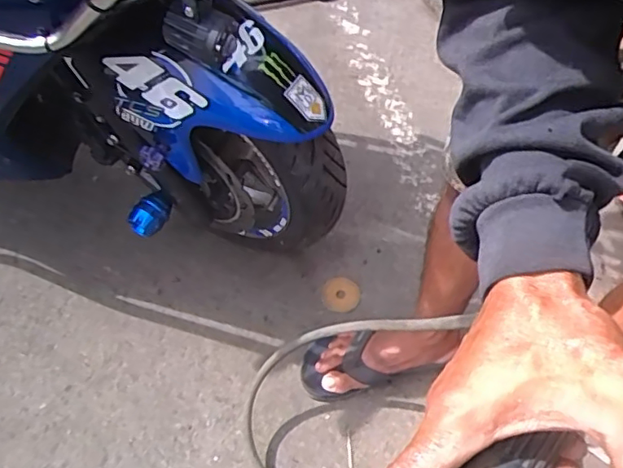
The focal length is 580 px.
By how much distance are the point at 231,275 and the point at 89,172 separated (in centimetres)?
40.5

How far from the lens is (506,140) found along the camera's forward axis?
0.306 metres

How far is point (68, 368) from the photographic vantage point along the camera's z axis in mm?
905

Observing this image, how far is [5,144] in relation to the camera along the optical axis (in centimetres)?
79.2

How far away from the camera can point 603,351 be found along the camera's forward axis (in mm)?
242

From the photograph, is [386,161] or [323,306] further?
[386,161]

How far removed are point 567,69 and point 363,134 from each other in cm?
98.0

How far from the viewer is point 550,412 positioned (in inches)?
9.63

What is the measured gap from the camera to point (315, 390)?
892mm

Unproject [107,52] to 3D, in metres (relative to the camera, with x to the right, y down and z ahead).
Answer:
(-0.257, -0.228, 0.712)

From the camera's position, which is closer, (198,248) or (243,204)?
(243,204)

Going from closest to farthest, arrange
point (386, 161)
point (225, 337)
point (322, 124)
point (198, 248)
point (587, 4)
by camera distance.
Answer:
point (587, 4)
point (322, 124)
point (225, 337)
point (198, 248)
point (386, 161)

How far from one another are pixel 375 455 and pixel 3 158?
706 millimetres

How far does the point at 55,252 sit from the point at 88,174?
0.194 m

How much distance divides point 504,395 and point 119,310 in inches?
33.22

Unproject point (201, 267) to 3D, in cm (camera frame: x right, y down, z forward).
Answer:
(-20.3, 6.1, 105.5)

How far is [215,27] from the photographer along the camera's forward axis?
53.3 cm

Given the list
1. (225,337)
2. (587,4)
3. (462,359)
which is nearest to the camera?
(462,359)

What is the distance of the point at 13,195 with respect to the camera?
1145mm

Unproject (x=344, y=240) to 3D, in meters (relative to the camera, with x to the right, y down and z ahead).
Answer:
(0.060, 0.011, 1.087)

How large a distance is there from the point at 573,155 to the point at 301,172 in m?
0.487

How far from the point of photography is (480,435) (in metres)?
0.250

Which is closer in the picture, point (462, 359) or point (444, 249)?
point (462, 359)
